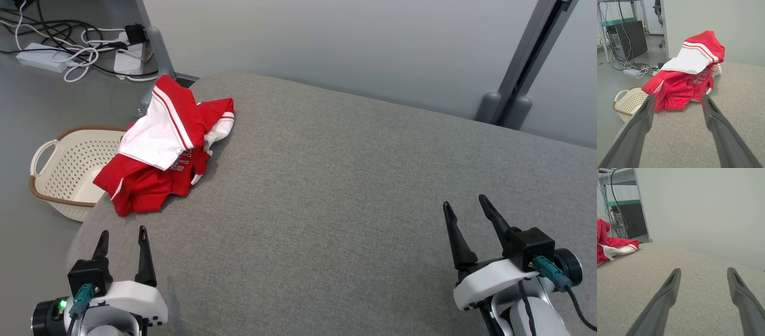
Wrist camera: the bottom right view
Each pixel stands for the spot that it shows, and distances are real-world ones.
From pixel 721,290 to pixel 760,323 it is two hundred six millimetres.
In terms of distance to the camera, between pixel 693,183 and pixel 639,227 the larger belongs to pixel 639,227.
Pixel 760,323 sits fifty-one millimetres from the camera.
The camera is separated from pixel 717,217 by five hundred seventy millimetres.
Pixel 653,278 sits three hundred twelve millimetres from the camera.
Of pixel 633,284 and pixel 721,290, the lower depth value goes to pixel 721,290.
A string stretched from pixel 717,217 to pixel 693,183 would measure two hundred fourteen millimetres.
